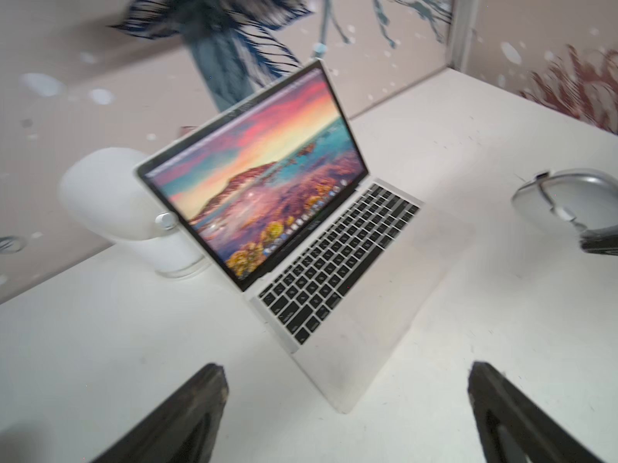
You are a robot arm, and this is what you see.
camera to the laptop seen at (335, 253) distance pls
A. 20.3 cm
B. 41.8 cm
B
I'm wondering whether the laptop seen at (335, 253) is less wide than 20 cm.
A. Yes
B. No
B
